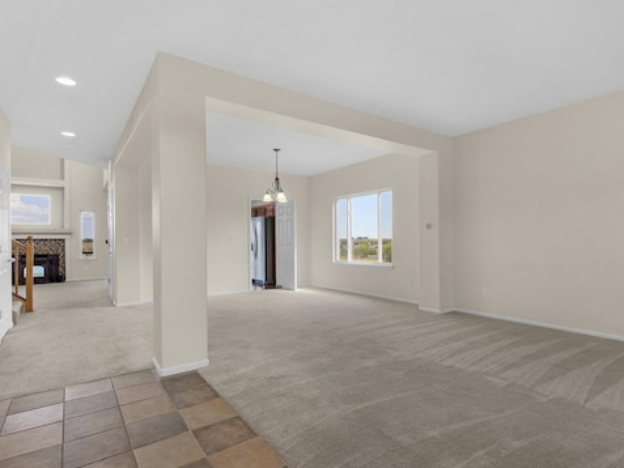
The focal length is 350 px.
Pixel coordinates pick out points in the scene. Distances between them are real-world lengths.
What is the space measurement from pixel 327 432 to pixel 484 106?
4089mm

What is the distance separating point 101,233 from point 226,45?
31.2 ft

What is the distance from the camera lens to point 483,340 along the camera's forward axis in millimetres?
3799

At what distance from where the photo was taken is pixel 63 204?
1020 cm

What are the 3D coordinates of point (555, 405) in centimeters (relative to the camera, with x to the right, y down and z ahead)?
(165, 117, 227)

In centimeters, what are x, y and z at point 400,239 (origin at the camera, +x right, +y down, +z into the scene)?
(168, 12, 651)

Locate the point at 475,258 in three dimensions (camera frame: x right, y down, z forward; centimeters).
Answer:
(249, 38, 521)

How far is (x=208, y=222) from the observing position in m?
7.35

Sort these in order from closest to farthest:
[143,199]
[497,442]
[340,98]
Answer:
[497,442] → [340,98] → [143,199]

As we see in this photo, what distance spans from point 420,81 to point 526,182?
220 cm

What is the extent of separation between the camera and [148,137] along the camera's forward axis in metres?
4.49

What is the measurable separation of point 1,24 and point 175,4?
1.39m

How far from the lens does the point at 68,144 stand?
591 cm

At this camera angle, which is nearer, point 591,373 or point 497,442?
point 497,442

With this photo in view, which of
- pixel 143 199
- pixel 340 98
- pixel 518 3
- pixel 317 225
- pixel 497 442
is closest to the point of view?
pixel 497 442

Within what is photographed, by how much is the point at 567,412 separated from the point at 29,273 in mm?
7019

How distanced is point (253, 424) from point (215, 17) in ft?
9.16

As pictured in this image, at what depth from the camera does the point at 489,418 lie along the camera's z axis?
2122 mm

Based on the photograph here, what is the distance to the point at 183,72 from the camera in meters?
3.10

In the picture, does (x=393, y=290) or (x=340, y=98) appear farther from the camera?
(x=393, y=290)

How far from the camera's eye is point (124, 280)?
6.19 metres

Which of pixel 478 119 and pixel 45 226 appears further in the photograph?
pixel 45 226

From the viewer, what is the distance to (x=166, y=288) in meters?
2.92
